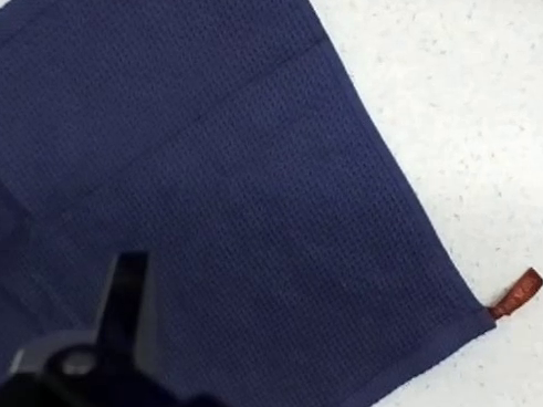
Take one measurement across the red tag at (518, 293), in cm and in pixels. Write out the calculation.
Actual size ≈ 3.9 cm
Endpoints: (492, 317), (539, 275)
Apparent size = √((539 − 492)² + (317 − 275)²) = 63 px
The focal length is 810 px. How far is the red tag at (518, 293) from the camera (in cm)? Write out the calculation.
Distance = focal length × actual size / apparent size = 810 × 3.9 / 63 = 50.1 cm
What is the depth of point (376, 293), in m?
0.520
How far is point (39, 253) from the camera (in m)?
0.522
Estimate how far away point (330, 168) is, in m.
0.500
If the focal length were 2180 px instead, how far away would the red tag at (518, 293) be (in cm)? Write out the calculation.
Distance = focal length × actual size / apparent size = 2180 × 3.9 / 63 = 135.0 cm
